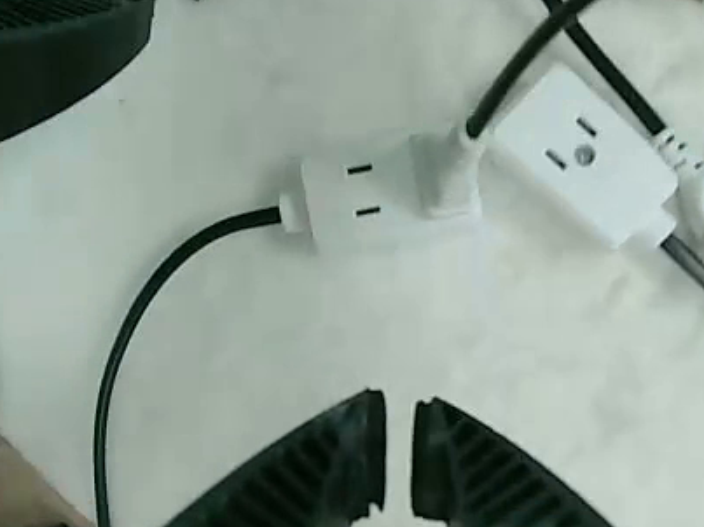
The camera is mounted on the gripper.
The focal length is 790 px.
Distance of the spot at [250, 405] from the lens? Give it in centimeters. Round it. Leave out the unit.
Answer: 23
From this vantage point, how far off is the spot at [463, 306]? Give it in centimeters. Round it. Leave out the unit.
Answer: 23
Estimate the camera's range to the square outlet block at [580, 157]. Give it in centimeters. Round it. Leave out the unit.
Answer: 21
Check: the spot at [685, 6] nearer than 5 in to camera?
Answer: No
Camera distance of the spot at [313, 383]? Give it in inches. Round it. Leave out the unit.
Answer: 9
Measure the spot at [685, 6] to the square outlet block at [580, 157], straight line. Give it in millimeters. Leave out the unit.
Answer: 61
